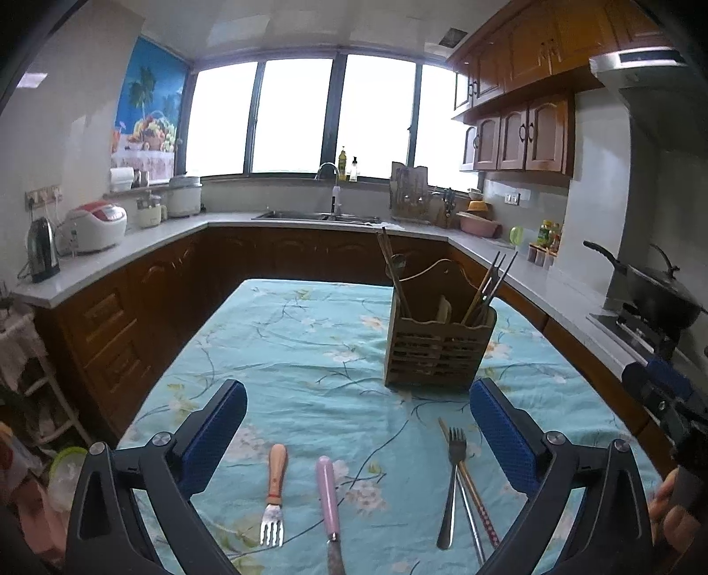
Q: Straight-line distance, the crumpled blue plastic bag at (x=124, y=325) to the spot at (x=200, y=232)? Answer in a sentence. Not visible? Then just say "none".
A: none
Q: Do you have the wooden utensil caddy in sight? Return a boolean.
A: true
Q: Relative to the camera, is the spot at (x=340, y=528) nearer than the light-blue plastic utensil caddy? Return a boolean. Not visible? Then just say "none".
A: none
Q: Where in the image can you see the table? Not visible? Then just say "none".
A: (x=283, y=354)
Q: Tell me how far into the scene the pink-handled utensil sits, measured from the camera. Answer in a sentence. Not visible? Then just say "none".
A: The z-distance from the camera to the pink-handled utensil is 242 mm.
